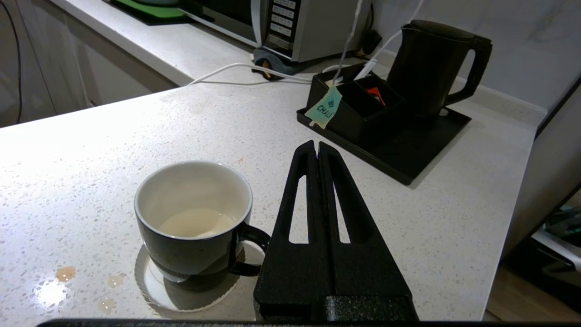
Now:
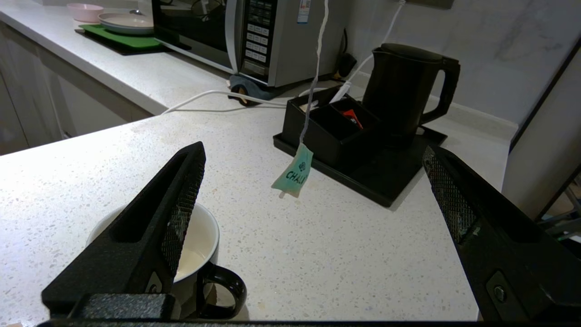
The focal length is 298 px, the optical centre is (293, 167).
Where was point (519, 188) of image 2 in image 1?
[541, 178]
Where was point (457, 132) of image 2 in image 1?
[482, 115]
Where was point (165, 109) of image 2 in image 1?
[191, 80]
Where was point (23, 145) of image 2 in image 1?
[51, 112]
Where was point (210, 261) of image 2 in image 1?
[244, 222]
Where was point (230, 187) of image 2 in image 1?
[255, 158]
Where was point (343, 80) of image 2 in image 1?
[367, 57]
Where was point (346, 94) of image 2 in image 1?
[371, 72]
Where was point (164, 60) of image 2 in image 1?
[189, 31]
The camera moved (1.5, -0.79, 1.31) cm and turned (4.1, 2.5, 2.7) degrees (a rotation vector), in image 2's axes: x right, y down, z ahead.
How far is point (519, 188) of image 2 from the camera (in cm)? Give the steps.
In image 1: (541, 178)
Lens distortion: small
Without the rotation = (541, 178) rotated by (-4.1, -2.5, -2.7) degrees = (521, 188)
Disparity in x = 521 - 519 = 2 px, too small to triangulate
Depth by eye ~ 80.6 cm
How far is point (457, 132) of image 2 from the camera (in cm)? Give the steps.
In image 1: (482, 115)
Lens distortion: small
Without the rotation = (482, 115) rotated by (-4.1, -2.5, -2.7) degrees = (460, 130)
Disparity in x = 460 - 457 = 3 px, too small to triangulate
Depth by eye ~ 74.4 cm
